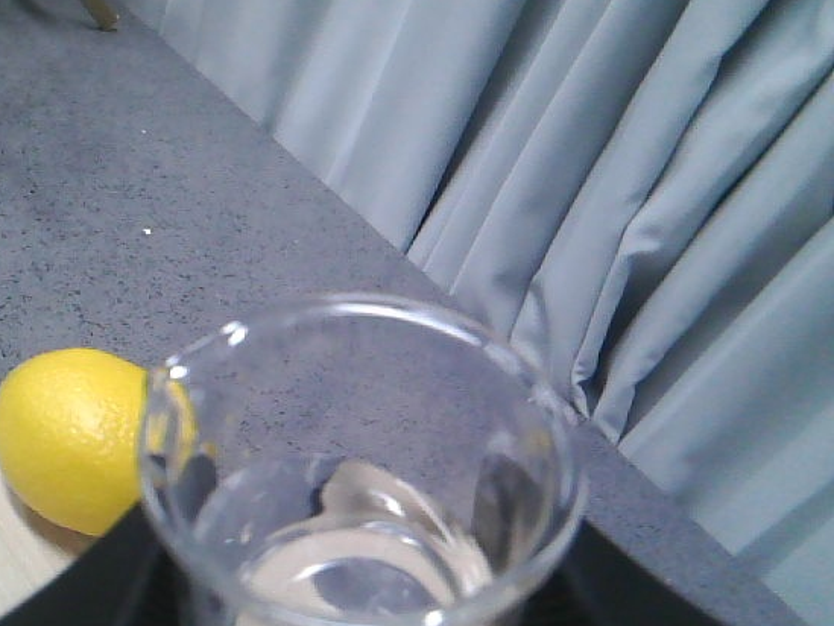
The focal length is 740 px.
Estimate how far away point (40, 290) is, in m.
0.429
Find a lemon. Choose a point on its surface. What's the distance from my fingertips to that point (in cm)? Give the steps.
Where the fingertips would meet: pixel (357, 509), depth ≈ 11.7 cm
Lemon: pixel (69, 406), depth ≈ 27.7 cm
Forward = object depth - fingertip depth = 27.7 - 11.7 = 16.0 cm
Right of the fingertips ≈ -10.6 cm
Down from the fingertips ≈ 0.5 cm
Straight-line distance = √(forward² + right² + down²) = √(16.0² + (-10.6)² + 0.5²) = 19.2 cm
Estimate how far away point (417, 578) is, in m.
0.110
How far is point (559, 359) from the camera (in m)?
0.571
